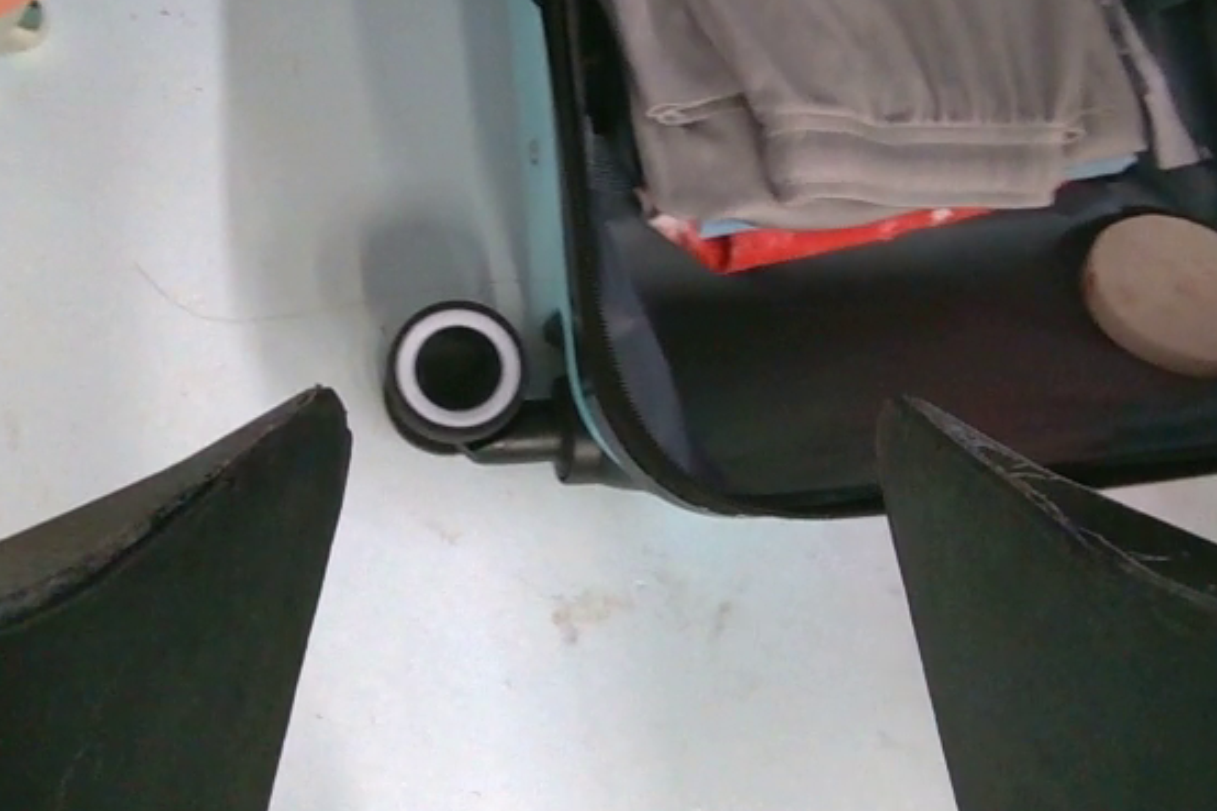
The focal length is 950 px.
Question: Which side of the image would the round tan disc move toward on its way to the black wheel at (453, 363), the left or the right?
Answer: left

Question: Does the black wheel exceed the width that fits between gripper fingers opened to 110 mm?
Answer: no

